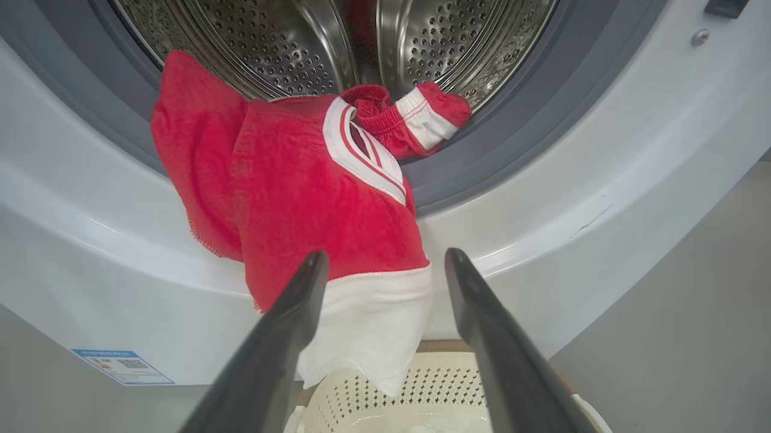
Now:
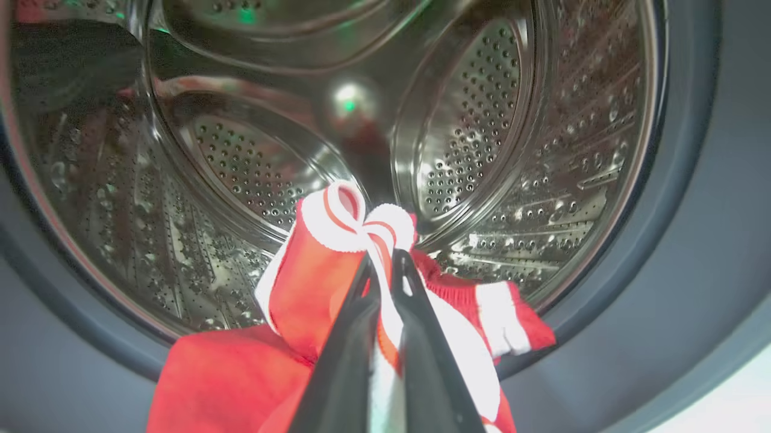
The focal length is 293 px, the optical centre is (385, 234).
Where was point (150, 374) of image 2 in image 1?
[154, 97]
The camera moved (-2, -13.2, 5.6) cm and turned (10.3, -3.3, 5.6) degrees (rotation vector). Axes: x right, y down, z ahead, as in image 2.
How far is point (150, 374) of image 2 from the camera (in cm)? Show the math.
Same point in image 1: (154, 97)
Lens distortion: too large to triangulate
Estimated depth ≈ 17.4 cm
